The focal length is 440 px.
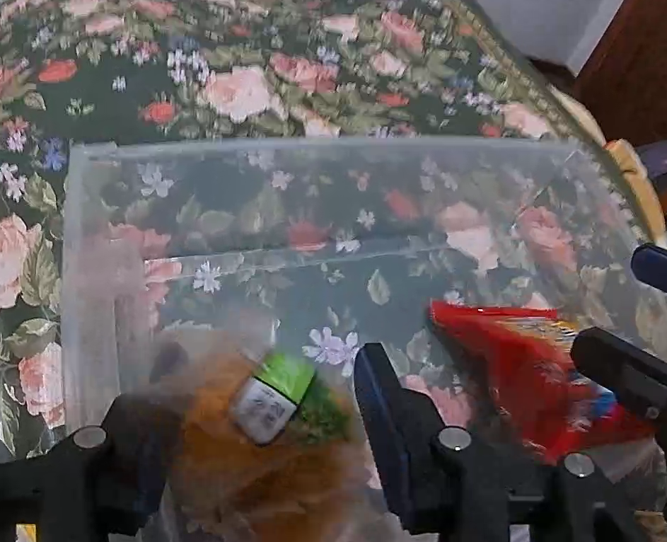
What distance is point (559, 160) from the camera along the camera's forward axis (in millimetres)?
217

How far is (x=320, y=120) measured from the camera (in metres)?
0.284

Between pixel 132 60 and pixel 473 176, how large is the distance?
0.767 feet

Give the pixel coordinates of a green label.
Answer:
(274, 422)

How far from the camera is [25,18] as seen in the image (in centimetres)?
28.1

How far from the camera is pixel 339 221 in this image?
0.712 feet

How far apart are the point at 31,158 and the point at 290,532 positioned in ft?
0.763

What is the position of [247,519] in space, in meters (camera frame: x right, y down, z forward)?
(-0.031, 0.100, 0.151)

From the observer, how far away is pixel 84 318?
0.105 meters

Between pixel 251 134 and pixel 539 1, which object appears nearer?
pixel 251 134

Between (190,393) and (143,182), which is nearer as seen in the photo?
(143,182)

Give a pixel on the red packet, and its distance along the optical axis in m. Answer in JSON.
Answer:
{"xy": [527, 380], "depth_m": 0.168}

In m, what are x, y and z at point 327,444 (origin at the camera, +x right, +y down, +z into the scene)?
(-0.001, 0.070, 0.168)

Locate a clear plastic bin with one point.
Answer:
(344, 155)

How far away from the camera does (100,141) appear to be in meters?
0.219

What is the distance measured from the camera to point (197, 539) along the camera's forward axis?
0.467 ft

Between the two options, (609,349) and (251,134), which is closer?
(609,349)

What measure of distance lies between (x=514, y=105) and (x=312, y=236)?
27.8 centimetres

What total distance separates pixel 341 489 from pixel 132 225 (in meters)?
0.138

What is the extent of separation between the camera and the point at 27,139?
201 mm
